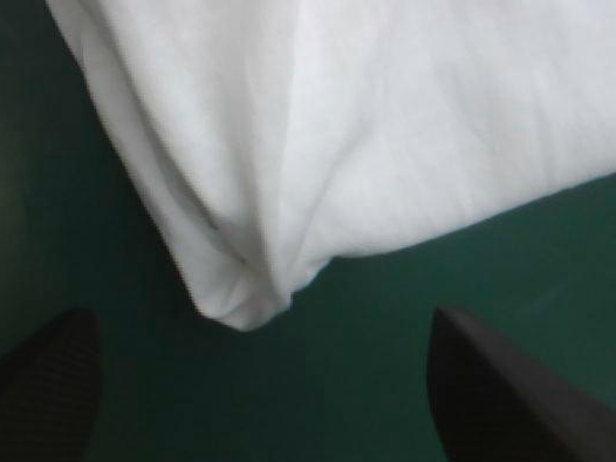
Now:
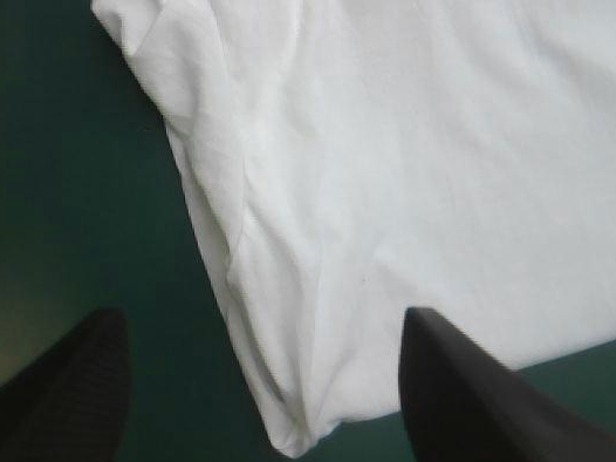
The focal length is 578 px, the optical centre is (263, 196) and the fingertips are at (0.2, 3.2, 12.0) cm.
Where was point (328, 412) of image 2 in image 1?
[312, 246]
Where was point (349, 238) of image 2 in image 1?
out of view
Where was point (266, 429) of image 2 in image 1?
[184, 277]
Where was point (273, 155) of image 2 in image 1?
out of view
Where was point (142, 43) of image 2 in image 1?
out of view
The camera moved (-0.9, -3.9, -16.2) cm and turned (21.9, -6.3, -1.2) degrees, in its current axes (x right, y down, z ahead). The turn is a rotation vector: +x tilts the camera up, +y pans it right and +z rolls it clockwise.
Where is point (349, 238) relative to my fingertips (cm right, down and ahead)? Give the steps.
Same point in image 1: out of view, so can't triangulate
Depth ≈ 29.9 cm
Right of the camera = (x − centre x) × depth / focal length = (349 − 263) × 29.9 / 578 = 4.4 cm
Down from the camera = (y − centre y) × depth / focal length = (238 − 196) × 29.9 / 578 = 2.2 cm
From the fingertips = (right, down, depth) − fingertips = (4.4, 2.2, 29.9) − (0.2, 3.2, 12.0) = (4.2, -1.0, 17.9) cm
Is that point where the fingertips would close? no
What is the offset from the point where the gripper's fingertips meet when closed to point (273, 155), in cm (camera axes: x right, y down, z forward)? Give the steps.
Same point in image 1: out of view, so can't triangulate
Depth ≈ 30.0 cm
Right of the camera = (x − centre x) × depth / focal length = (273 − 263) × 30.0 / 578 = 0.5 cm
Down from the camera = (y − centre y) × depth / focal length = (155 − 196) × 30.0 / 578 = -2.1 cm
From the fingertips = (right, down, depth) − fingertips = (0.5, -2.1, 30.0) − (0.2, 3.2, 12.0) = (0.3, -5.3, 18.0) cm
Is that point where the fingertips would close? no
